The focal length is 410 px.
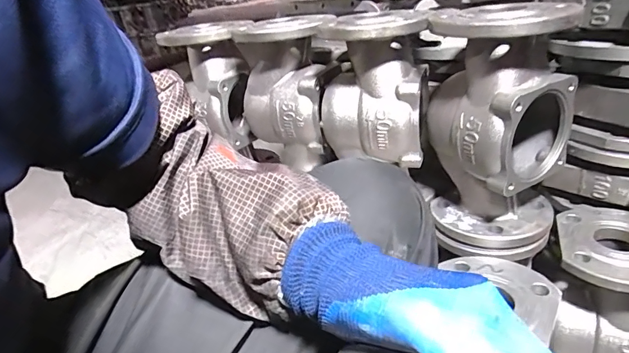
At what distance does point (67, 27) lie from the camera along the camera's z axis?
19.7 centimetres

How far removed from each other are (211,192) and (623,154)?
531mm

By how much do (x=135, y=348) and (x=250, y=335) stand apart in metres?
0.08

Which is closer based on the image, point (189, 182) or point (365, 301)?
point (365, 301)

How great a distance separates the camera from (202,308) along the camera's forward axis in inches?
11.79

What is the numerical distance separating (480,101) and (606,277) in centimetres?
24.1

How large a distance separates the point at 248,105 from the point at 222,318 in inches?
17.38

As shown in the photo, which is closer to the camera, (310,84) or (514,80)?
(514,80)

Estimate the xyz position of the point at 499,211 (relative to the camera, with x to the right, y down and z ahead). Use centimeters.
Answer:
(24.3, 4.5, 53.3)

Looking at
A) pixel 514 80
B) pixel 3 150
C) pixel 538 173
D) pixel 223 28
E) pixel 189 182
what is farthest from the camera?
pixel 223 28

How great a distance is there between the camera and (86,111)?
21.9 centimetres

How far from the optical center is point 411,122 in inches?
21.38

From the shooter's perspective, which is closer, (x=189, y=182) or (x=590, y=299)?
(x=189, y=182)

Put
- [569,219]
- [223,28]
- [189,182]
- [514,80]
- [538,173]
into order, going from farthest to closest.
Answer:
[223,28] → [569,219] → [538,173] → [514,80] → [189,182]

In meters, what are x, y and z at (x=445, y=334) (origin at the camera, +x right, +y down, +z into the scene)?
(0.056, 0.068, 0.175)

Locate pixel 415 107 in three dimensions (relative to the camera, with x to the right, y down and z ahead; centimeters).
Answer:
(13.1, -8.9, 53.1)

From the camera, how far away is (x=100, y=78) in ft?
0.72

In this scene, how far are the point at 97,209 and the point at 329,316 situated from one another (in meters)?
1.26

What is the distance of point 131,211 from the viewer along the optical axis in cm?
29.0

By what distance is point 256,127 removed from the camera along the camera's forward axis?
0.69m

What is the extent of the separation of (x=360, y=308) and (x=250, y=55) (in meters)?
0.72

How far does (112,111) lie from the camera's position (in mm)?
231

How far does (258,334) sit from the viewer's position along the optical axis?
29.3cm
